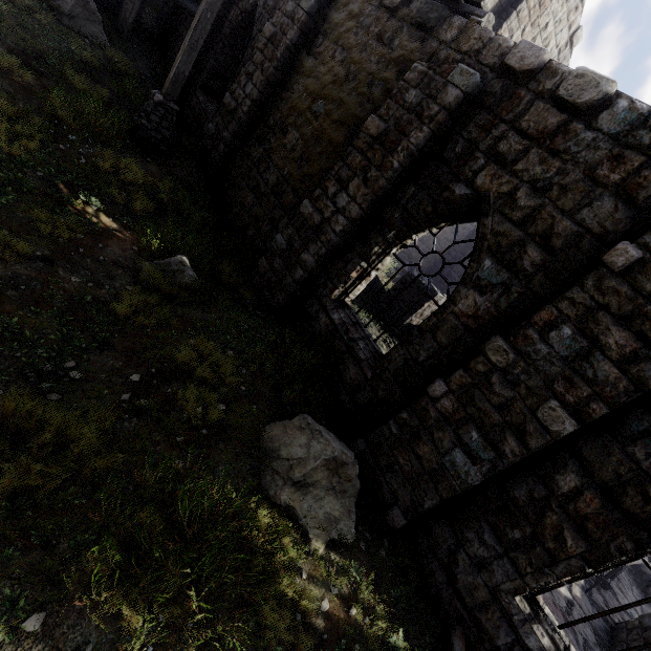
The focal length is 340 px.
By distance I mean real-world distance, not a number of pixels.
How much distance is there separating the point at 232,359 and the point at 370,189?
3858mm

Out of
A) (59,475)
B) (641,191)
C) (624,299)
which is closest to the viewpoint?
(59,475)

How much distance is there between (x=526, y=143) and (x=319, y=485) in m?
5.64

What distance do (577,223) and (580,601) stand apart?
29.1 feet

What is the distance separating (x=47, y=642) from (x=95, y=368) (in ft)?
9.02

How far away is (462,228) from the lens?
18419mm

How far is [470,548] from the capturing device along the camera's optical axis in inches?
179

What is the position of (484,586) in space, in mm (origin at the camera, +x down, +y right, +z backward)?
(3469, 2116, -4389)

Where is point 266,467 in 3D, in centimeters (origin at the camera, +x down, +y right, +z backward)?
(187, -77, -442)

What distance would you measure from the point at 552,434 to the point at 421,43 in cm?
694

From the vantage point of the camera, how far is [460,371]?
465 cm

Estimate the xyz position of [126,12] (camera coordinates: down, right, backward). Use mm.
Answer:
(-10712, -6811, -11681)

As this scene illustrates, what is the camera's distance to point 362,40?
23.6ft

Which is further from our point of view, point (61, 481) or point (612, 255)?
point (612, 255)

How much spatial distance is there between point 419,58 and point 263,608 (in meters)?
8.51

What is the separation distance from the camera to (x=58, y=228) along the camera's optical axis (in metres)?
5.62

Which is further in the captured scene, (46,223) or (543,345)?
(46,223)

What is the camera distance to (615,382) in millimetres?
3610

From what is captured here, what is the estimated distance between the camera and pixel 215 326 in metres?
5.94

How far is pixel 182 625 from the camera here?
270 cm

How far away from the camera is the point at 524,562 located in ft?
13.6

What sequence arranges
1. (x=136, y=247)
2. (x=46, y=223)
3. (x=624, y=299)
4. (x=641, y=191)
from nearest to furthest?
(x=624, y=299) → (x=641, y=191) → (x=46, y=223) → (x=136, y=247)

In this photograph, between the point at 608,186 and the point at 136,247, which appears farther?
the point at 136,247
